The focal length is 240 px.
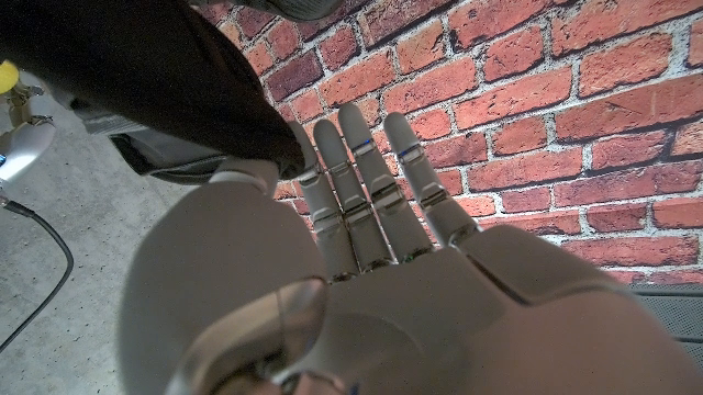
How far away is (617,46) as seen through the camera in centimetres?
36.4

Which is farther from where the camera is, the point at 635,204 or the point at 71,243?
the point at 71,243

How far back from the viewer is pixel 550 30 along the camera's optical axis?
0.385 metres

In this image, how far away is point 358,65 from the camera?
52.9cm

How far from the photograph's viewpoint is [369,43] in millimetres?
499

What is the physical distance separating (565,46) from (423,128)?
0.247 m

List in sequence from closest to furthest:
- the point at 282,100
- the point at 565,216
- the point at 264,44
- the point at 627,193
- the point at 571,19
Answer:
the point at 571,19, the point at 627,193, the point at 565,216, the point at 264,44, the point at 282,100

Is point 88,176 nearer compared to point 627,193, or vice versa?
point 627,193

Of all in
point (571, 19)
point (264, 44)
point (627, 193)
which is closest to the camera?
point (571, 19)

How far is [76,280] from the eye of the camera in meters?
0.631

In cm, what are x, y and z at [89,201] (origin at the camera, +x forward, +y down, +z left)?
(67.4, -0.6, 70.7)

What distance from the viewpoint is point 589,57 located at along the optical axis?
38.2 cm

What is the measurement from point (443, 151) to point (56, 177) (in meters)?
0.973

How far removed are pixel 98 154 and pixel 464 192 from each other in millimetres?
1009

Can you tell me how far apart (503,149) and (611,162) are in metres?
0.168

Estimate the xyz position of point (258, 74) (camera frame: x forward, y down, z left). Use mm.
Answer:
(654, -320, 233)

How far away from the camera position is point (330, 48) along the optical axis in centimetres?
53.7

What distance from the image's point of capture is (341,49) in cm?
52.8

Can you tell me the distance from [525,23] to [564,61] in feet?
0.280

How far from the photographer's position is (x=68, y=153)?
25.79 inches

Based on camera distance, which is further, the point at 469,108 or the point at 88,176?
the point at 88,176

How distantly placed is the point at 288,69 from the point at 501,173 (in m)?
0.544

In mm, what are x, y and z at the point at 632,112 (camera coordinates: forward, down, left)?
(393, -135, -459)
